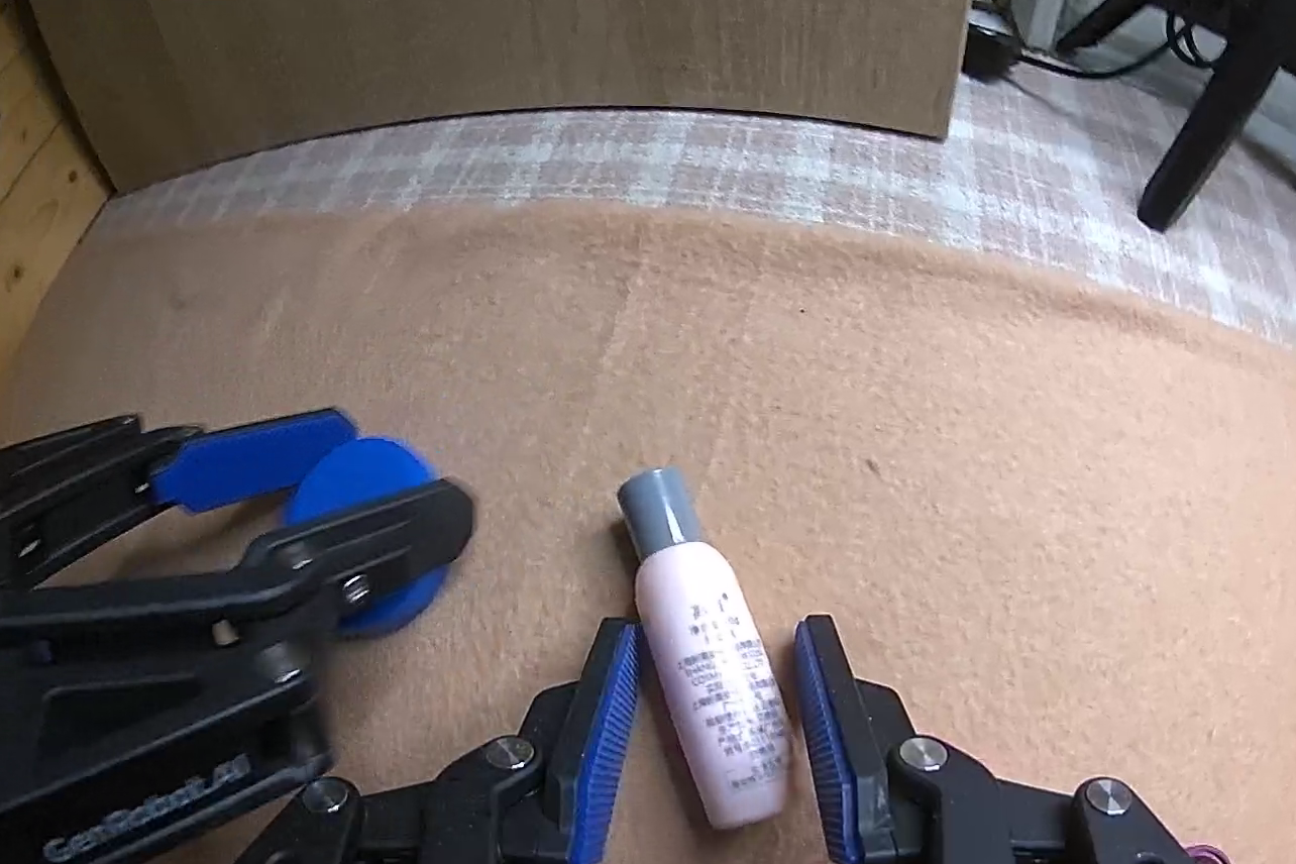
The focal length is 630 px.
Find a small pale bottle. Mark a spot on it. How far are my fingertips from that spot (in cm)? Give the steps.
Where the fingertips would meet: pixel (719, 647), depth: about 12.9 cm
Small pale bottle: pixel (713, 665), depth: about 10.9 cm
Forward = object depth - fingertip depth = 10.9 - 12.9 = -2.0 cm
Right of the fingertips: about -0.1 cm
Down from the fingertips: about -0.2 cm
Distance = sqrt(forward^2 + right^2 + down^2) = sqrt((-2.0)^2 + (-0.1)^2 + (-0.2)^2) = 2.0 cm
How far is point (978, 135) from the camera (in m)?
0.182
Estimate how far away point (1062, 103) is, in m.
0.189
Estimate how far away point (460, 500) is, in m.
0.126
